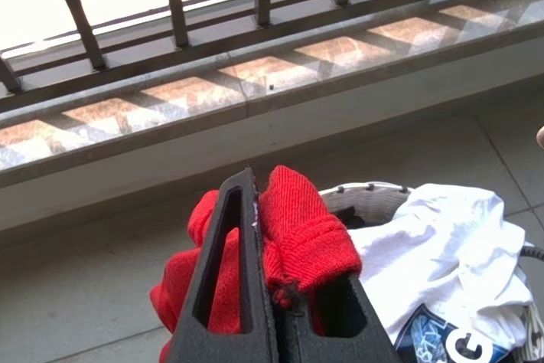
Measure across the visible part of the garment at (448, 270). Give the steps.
Actual size ≈ 19.8 cm
Edge pixels: (408, 197), (497, 361)
Size in pixels = √((497 − 408)² + (361 − 197)²) = 187 px
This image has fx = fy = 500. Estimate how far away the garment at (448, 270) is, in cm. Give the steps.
Distance = focal length × actual size / size in pixels = 500 × 19.8 / 187 = 52.9 cm
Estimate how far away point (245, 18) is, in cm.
73.6
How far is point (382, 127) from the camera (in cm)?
97.5
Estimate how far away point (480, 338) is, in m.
0.53
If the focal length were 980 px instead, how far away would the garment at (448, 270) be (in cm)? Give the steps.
Distance = focal length × actual size / size in pixels = 980 × 19.8 / 187 = 103.8 cm
